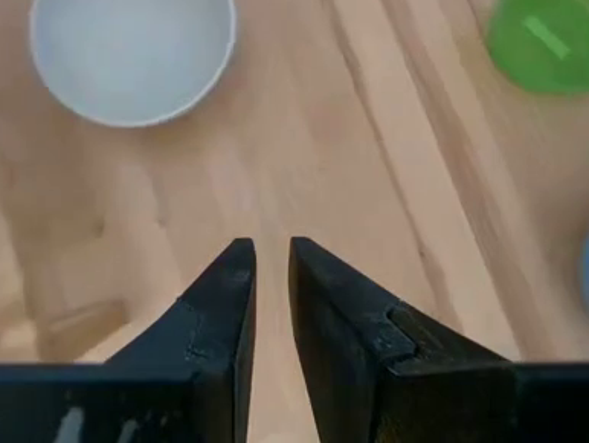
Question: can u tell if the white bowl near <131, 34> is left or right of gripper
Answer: left

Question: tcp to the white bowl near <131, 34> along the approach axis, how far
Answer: approx. 327 millimeters

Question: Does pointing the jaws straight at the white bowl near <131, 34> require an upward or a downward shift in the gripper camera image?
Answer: up

